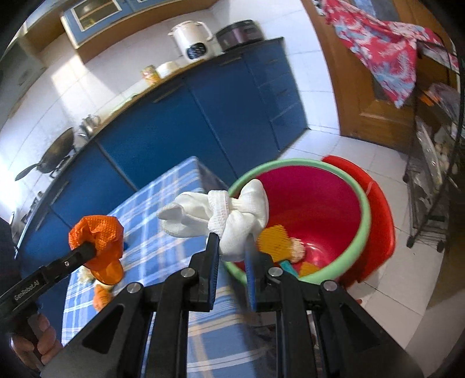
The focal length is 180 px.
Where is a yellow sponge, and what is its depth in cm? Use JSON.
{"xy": [273, 240], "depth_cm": 39.5}
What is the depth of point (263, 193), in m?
0.151
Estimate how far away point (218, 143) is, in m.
0.898
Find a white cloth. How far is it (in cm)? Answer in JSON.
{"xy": [194, 214], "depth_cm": 12.2}
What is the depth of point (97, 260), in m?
0.142
